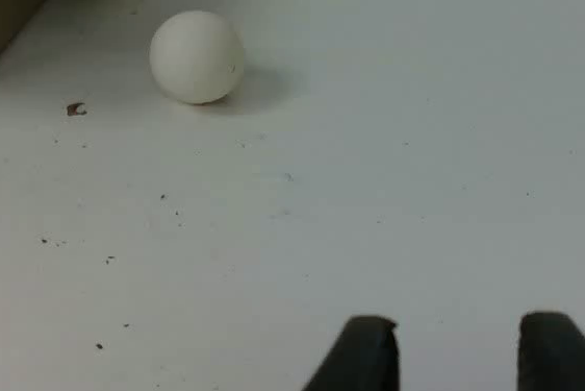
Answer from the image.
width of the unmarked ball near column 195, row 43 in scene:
4 cm
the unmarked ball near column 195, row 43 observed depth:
41 cm
